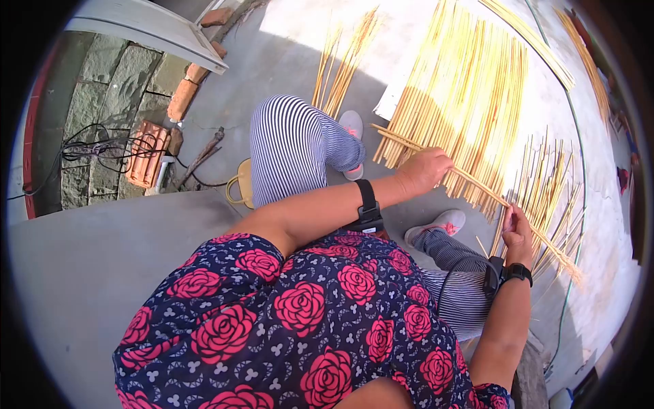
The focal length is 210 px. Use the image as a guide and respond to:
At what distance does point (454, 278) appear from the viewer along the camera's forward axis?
1.162 ft

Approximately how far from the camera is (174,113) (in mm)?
793

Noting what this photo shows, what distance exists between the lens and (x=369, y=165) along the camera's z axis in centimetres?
72.5

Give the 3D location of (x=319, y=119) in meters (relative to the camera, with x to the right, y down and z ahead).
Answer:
(-0.013, -0.175, 0.366)

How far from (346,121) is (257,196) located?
458 mm

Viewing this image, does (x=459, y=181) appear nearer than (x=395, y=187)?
No

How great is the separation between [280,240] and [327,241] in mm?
105

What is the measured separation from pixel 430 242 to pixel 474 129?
0.36m

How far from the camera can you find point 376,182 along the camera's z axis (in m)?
0.34

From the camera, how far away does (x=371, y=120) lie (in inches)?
27.13

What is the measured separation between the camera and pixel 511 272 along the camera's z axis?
26.2 centimetres

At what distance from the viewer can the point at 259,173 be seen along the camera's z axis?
350mm

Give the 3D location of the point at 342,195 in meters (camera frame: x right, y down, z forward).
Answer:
(0.024, -0.025, 0.312)

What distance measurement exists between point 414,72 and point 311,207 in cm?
44.8

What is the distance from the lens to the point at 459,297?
320 millimetres

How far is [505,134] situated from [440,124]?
21.6 cm

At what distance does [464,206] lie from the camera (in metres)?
0.70

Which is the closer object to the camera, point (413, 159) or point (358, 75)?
point (413, 159)

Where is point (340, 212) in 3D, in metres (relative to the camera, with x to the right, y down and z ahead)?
(0.020, -0.001, 0.306)

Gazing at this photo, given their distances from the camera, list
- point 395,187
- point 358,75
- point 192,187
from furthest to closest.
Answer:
point 192,187
point 358,75
point 395,187

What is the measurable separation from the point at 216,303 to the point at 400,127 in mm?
496

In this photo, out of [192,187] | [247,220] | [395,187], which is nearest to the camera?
[247,220]

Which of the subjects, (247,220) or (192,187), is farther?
(192,187)
